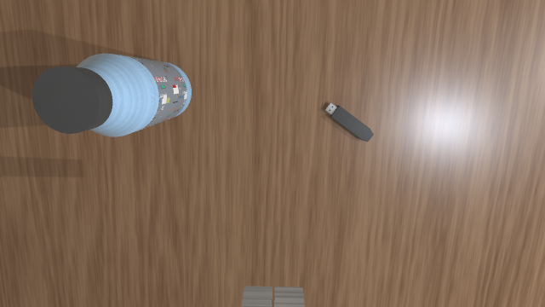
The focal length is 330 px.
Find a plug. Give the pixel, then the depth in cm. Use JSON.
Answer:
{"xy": [349, 122], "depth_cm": 27.9}

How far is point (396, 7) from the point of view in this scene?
0.867 ft

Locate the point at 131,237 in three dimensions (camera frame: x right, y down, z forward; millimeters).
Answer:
(-131, 78, 310)

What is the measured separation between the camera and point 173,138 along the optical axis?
0.289m

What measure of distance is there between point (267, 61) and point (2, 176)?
258 mm

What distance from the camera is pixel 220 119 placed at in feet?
0.936

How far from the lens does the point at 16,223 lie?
0.308 meters

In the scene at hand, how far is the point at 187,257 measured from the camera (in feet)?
1.030

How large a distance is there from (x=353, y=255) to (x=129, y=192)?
214mm

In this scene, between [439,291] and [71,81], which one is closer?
[71,81]

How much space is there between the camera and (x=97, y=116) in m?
0.152

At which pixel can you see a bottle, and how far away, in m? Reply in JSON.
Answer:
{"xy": [111, 95], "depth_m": 0.161}

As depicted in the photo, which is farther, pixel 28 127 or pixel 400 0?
pixel 28 127

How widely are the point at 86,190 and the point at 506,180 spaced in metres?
0.375

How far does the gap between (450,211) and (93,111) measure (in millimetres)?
294

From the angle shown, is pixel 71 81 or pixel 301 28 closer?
pixel 71 81

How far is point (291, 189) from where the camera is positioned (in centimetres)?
29.8

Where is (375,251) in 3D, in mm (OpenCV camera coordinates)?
(96, 91, 310)

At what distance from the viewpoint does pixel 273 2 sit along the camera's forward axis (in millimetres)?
265
